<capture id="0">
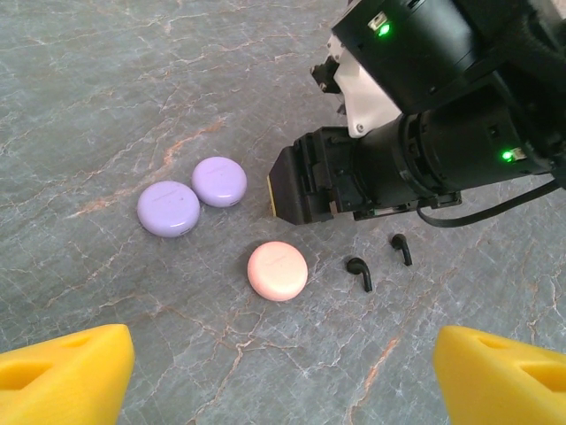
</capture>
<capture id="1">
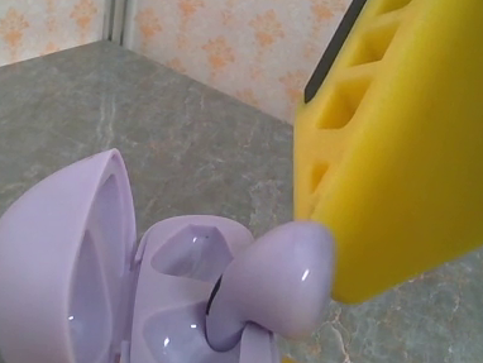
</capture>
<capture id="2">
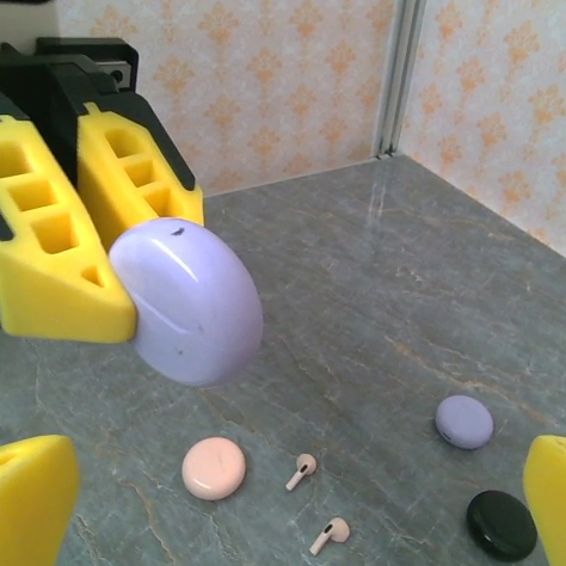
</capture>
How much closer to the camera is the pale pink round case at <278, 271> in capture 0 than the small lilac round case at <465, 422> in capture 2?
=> 129mm
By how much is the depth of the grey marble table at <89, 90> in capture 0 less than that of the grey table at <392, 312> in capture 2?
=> 192mm
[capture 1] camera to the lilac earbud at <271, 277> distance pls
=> 61mm
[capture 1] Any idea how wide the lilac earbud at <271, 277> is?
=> 15mm
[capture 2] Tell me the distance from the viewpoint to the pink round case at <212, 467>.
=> 363mm
